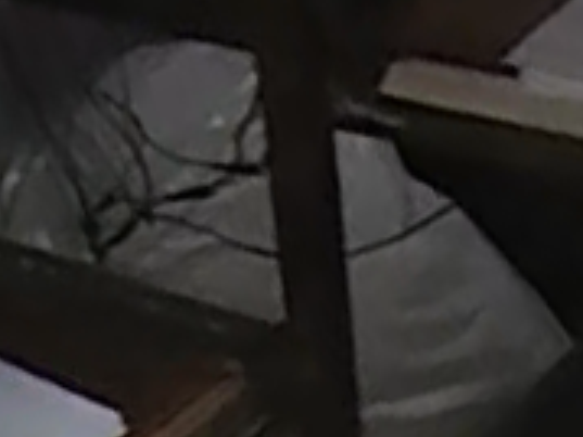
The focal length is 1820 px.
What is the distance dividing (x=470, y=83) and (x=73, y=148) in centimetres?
58.8

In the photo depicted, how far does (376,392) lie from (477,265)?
0.14 metres

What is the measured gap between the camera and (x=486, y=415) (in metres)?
1.51

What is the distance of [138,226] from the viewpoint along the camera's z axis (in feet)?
4.17

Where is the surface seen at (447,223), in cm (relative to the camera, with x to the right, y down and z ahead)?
(12.5, 0.4, 146.3)

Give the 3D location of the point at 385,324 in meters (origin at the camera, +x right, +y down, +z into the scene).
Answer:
(0.076, 0.086, 1.482)

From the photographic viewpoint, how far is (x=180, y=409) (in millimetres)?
963

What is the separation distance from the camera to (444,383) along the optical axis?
151.3 cm

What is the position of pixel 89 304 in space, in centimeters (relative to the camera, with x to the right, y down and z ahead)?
(-12.0, 5.2, 112.4)

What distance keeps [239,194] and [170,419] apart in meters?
0.36

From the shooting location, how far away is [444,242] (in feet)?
4.75

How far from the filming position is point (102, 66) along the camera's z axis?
136.0 cm

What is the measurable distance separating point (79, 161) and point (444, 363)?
335 mm

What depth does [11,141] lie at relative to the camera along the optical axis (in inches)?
55.47

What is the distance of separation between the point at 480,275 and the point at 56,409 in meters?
0.58

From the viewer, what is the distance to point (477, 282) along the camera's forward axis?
57.99 inches

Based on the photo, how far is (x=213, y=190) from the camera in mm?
1273
